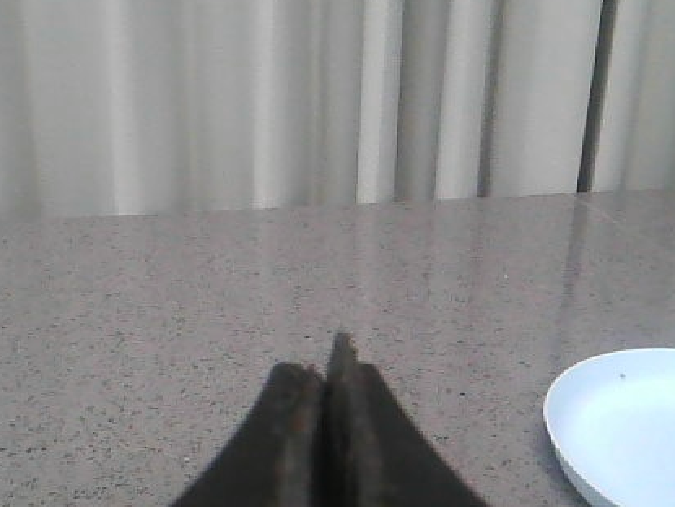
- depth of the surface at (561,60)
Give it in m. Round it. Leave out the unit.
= 0.81
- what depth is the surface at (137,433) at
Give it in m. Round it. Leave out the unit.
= 0.43
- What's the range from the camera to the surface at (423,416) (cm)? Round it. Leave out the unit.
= 45
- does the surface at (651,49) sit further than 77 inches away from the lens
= no
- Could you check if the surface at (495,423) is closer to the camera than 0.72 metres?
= yes
